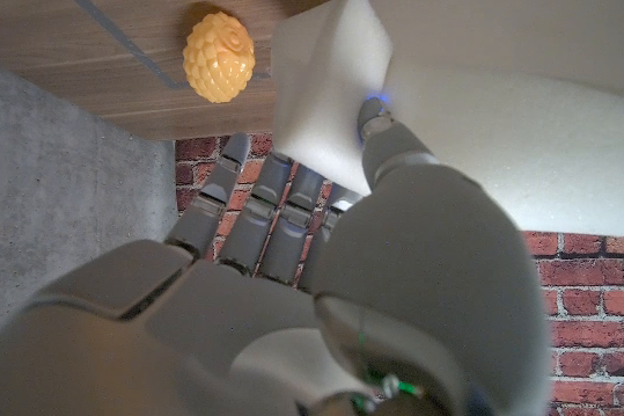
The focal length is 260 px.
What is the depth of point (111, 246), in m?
0.607
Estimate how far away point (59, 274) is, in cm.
48.5
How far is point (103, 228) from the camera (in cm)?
58.8
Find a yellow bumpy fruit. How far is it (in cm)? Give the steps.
Location: (219, 57)
Opposite edges: (189, 82), (248, 34)
Size in the image = √((248 - 189)² + (82 - 34)²) = 76 px
Actual size ≈ 9.4 cm
Distance from the camera = focal length · actual size / size in the image = 260 · 9.4 / 76 = 32.2 cm
